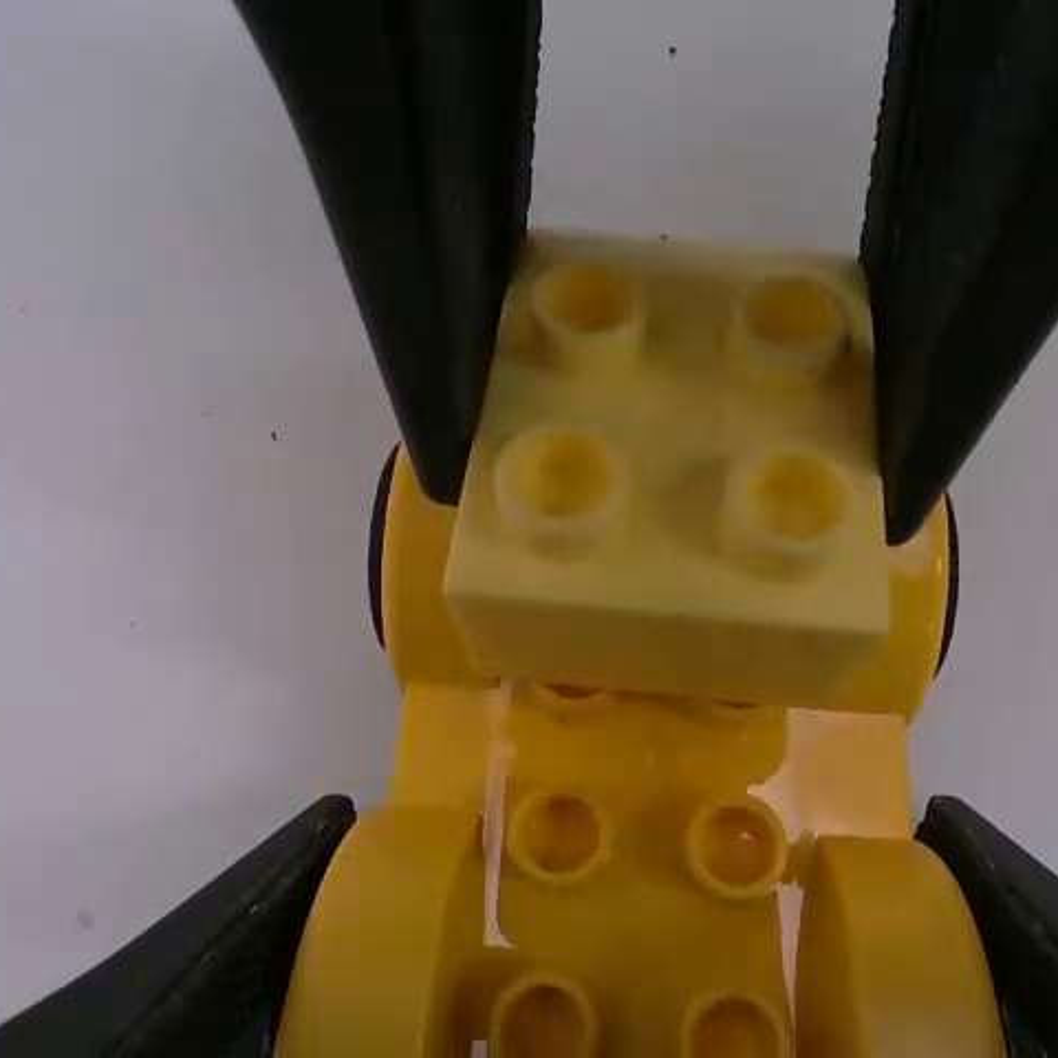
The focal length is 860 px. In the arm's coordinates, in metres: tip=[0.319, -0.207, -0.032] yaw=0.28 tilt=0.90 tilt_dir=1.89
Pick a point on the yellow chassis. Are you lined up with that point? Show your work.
Yellow chassis: pixel (644, 915)
Where the gripper would land if lowered straight down: (629, 849)
Offset right in the picture ≈ 0.002 m
Offset up in the picture ≈ -0.007 m
Picture right, in the arm's axes = (cos(yaw), sin(yaw)) = (cos(0.28), sin(0.28)) = (0.961, 0.276)
Picture up, in the arm's axes = (-sin(yaw), cos(yaw)) = (-0.276, 0.961)
Move = offset right * picture right + offset up * picture up = 0.002 * (0.961, 0.276) + (-0.007) * (-0.276, 0.961) = (0.004, -0.006) m
Target = tip + move = (0.319, -0.207) + (0.004, -0.006) = (0.323, -0.213) m
Distance to move = sqrt(0.004^2 + (-0.006)^2) = 0.007 m
Lined up (within 0.02 m)? 0.007 < 0.02, so yes
